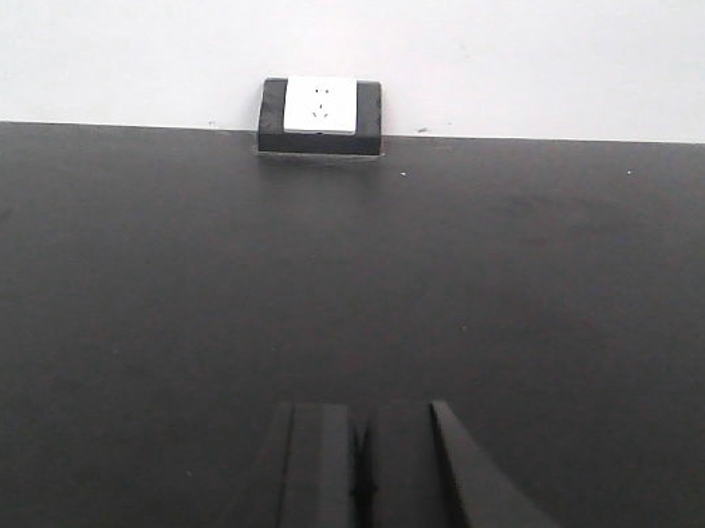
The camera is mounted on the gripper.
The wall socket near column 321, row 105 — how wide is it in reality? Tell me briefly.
The wall socket near column 321, row 105: about 3.4 inches.
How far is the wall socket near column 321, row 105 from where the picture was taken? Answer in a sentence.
It's about 31.2 inches away.
